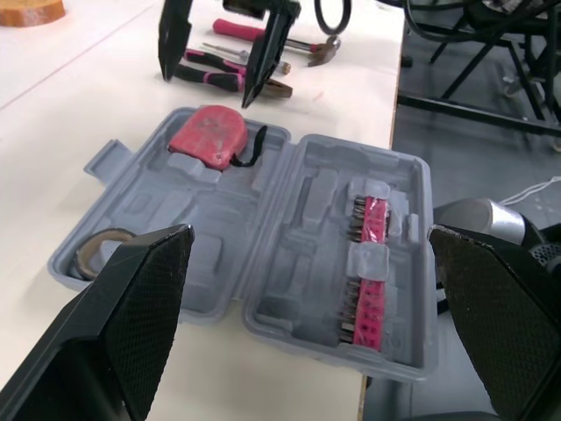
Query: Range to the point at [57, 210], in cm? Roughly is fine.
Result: 27 cm.
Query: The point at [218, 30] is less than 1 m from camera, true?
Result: Yes.
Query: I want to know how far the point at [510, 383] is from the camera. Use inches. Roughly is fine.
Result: 3 in.
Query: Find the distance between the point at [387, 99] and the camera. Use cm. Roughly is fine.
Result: 41 cm.
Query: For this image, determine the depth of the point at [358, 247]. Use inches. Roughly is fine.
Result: 10 in.
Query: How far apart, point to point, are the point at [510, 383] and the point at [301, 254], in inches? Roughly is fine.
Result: 7 in.
